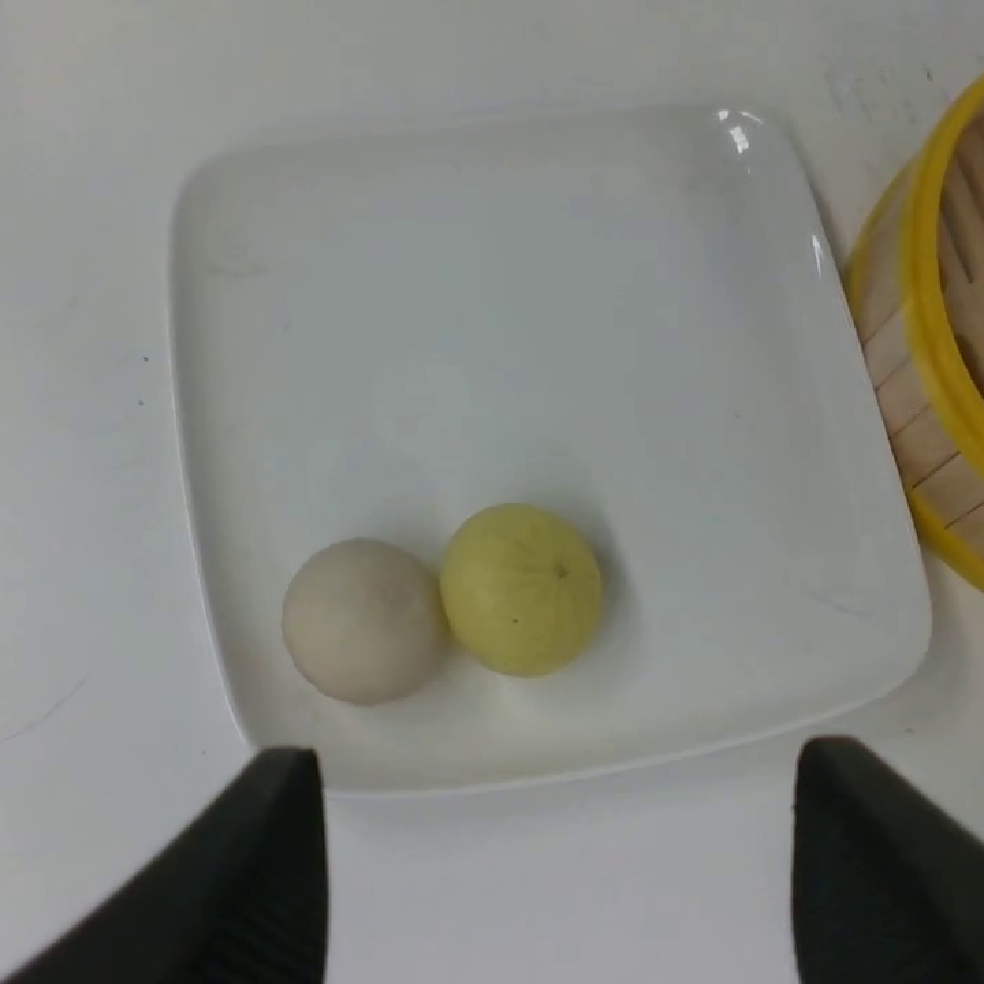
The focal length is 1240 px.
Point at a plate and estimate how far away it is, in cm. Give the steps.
Location: (510, 309)
Endpoints: (191, 492), (872, 399)
Span in pixels = sqrt((872 - 191)**2 + (492 - 399)**2) = 687 px
Actual span ~ 24.0 cm
Depth = focal length * actual span / span in pixels = 1240 * 24.0 / 687 = 43.3 cm
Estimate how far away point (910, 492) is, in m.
0.440
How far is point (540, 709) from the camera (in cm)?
40.7
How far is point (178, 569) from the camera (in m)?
0.414
